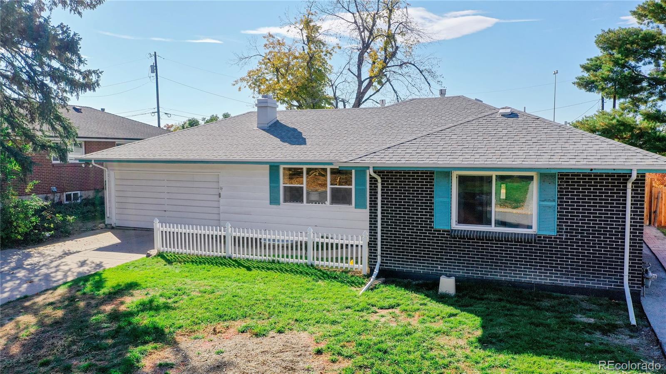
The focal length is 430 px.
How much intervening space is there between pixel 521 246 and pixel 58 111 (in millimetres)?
14872

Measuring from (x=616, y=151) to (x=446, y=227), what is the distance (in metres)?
3.43

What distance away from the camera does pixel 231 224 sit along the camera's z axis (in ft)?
44.8

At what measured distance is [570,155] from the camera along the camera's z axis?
8.16 meters

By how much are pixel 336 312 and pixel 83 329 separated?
158 inches

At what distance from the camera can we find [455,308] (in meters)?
7.54

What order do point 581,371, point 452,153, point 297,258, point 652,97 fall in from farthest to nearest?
point 652,97, point 297,258, point 452,153, point 581,371

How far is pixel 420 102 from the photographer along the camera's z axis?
1530 centimetres

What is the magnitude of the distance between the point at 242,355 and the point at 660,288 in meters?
8.47

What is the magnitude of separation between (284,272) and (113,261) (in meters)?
4.67

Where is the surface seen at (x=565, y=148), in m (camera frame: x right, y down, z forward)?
(4.58, -0.77, 8.56)

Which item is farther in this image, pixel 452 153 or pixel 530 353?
pixel 452 153

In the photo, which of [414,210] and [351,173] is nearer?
[414,210]

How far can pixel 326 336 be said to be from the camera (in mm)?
6336

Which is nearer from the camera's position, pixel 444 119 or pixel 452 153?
pixel 452 153

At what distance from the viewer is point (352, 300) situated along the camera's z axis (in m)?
7.94

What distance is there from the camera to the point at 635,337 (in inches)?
252

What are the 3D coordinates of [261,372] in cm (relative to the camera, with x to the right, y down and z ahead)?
(-89, 230, 539)

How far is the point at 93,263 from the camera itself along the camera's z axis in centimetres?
1091

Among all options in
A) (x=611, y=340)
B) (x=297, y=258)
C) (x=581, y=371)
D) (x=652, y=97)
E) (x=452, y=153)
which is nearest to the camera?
(x=581, y=371)

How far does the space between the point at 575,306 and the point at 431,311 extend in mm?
2593

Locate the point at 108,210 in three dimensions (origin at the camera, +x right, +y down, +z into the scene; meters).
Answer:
(-8.10, 0.83, 15.71)

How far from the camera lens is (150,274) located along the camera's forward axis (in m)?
9.72
